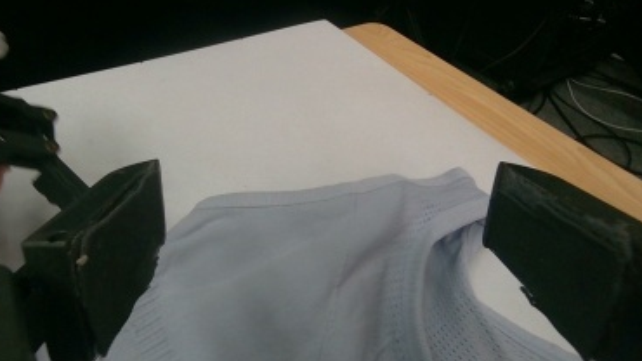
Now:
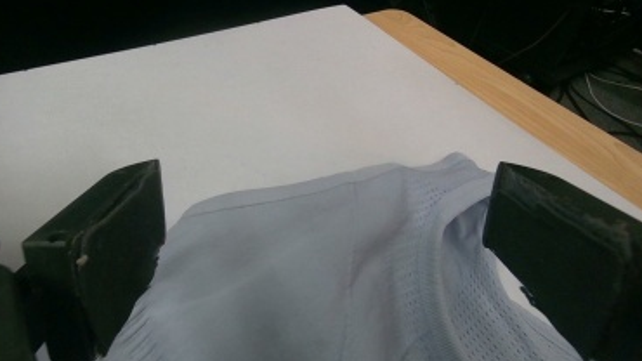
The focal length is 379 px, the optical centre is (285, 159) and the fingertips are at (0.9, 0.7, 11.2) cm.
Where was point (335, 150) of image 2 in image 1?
[316, 161]
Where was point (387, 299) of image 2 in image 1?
[372, 301]
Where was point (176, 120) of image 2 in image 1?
[168, 132]
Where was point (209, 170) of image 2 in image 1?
[201, 179]
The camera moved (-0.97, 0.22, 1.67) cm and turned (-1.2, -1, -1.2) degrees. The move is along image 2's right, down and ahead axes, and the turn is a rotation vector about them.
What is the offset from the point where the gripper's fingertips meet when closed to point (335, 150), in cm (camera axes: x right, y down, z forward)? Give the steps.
Same point in image 1: (316, 161)
Lens distortion: small, but the shift is too small to rely on once the turn is undone
Depth ≈ 30.3 cm
Right of the camera = (x − centre x) × depth / focal length = (335 − 285) × 30.3 / 379 = 4.0 cm
Down from the camera = (y − centre y) × depth / focal length = (150 − 159) × 30.3 / 379 = -0.7 cm
Offset = (right, down, depth) − fingertips = (4.0, -0.7, 30.3) − (0.9, 0.7, 11.2) = (3.1, -1.4, 19.1) cm
Between the fingers? no
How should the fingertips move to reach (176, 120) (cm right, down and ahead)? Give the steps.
Same point in image 1: (168, 132)
Lens distortion: small
Without the rotation = (168, 132) rotated by (1.2, 1, 1.2) degrees = (176, 122)
Disparity in y = 122 − 120 = 2 px, too small to triangulate
Depth ≈ 32.3 cm
Right of the camera = (x − centre x) × depth / focal length = (176 − 285) × 32.3 / 379 = -9.3 cm
Down from the camera = (y − centre y) × depth / focal length = (120 − 159) × 32.3 / 379 = -3.3 cm
Offset = (right, down, depth) − fingertips = (-9.3, -3.3, 32.3) − (0.9, 0.7, 11.2) = (-10.2, -4.0, 21.1) cm
Between the fingers? no
